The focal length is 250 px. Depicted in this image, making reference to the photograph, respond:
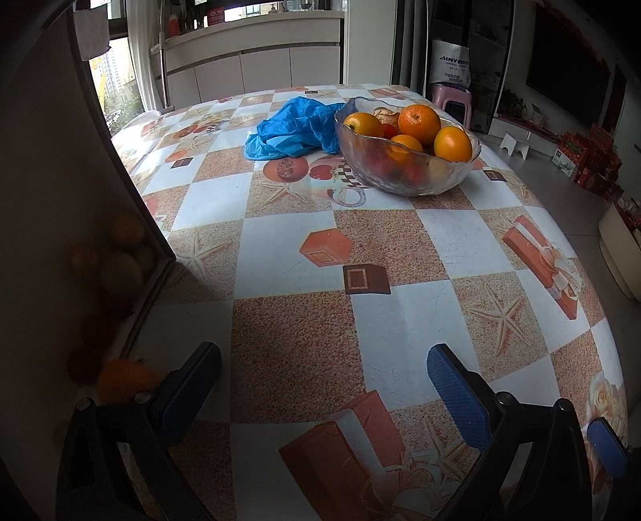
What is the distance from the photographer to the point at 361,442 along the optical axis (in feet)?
0.29

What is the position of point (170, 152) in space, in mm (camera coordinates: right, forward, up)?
(-205, 256, 162)

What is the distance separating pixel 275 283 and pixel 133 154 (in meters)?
0.38

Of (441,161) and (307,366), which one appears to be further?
(441,161)

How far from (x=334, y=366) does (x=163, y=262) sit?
0.418ft

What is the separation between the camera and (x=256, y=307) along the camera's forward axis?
129 mm

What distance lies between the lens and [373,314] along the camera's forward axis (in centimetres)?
12.7

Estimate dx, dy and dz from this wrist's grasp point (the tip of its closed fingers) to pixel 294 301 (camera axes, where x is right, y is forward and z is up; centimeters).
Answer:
(-1.5, 0.1, 2.0)

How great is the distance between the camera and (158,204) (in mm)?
187

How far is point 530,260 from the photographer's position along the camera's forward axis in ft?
0.48

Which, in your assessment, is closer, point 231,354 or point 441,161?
point 231,354

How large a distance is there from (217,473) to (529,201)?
12.95 inches

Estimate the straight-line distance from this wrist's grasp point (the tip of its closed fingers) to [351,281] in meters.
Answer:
0.04

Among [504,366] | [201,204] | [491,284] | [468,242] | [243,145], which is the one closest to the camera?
[504,366]

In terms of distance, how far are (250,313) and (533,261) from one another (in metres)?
0.21

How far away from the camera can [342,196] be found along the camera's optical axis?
0.18 metres

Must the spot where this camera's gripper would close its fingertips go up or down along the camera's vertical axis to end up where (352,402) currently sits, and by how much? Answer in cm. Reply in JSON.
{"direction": "down", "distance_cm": 2.3}

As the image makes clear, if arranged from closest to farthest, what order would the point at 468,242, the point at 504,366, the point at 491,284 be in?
the point at 504,366 < the point at 491,284 < the point at 468,242

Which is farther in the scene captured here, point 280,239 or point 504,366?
point 280,239

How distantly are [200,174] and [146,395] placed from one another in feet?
0.71

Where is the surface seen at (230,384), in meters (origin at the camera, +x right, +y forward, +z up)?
(-0.045, 0.104, -0.053)

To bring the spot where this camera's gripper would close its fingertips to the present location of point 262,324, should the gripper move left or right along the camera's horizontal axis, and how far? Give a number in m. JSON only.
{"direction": "left", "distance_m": 0.031}

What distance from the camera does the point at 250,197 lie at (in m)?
0.18

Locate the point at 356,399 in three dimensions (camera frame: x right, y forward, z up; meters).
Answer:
(0.015, 0.101, -0.057)

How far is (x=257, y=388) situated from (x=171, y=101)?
172.5cm

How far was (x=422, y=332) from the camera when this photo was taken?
12.0 cm

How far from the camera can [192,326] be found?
0.398 feet
